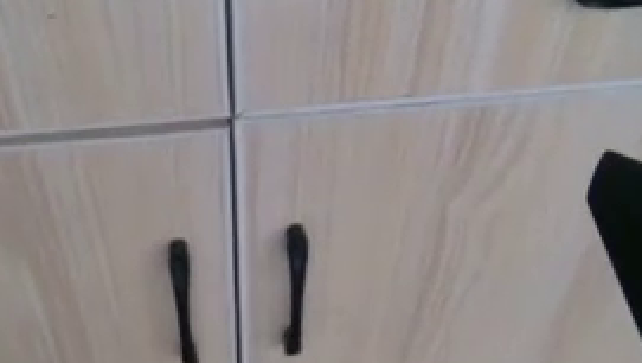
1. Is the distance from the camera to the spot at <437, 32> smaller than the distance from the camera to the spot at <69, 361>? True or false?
true
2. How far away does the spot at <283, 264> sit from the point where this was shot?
22.2 in
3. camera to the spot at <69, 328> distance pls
22.8 in
